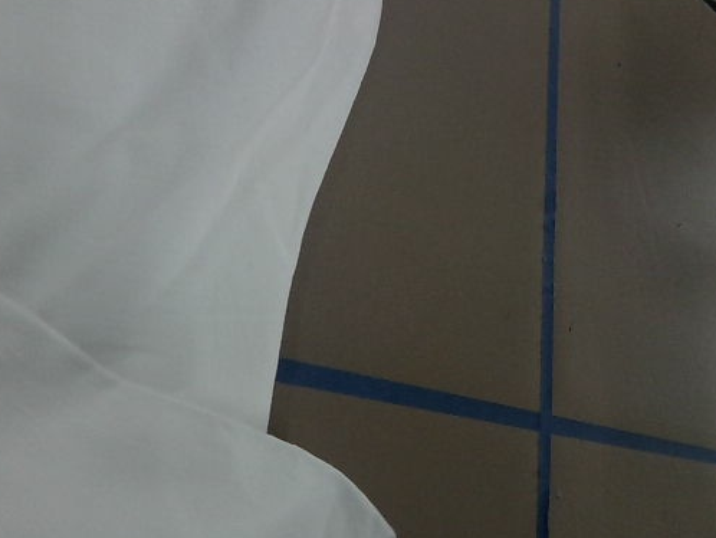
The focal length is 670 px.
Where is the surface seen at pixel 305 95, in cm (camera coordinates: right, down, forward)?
(-2.3, -7.7, 30.0)

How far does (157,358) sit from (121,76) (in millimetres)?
104

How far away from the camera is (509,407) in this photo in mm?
344

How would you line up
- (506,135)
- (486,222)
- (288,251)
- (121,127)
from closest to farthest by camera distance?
(121,127)
(288,251)
(486,222)
(506,135)

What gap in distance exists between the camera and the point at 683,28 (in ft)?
1.859

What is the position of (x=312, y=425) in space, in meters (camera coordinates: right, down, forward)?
(-0.018, 0.063, 0.270)

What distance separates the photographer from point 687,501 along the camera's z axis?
433 mm

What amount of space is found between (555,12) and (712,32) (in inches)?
9.88

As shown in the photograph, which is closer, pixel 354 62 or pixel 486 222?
pixel 354 62

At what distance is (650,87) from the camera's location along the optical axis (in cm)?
50.8

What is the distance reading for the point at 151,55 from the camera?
25.7 centimetres

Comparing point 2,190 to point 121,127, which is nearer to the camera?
point 2,190

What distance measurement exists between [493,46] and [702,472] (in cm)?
31.8

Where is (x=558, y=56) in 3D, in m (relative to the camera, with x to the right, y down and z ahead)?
(0.130, -0.137, 0.436)

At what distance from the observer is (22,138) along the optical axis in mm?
221

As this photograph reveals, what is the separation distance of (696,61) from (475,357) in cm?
39.7

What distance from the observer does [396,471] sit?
0.954ft

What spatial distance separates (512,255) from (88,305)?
22.8 centimetres

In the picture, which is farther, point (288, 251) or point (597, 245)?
point (597, 245)

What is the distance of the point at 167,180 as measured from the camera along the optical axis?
251 mm

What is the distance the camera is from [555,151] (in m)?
0.414

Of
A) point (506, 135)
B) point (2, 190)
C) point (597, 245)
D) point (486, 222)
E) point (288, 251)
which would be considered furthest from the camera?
point (597, 245)

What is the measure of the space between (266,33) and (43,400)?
17.6 cm
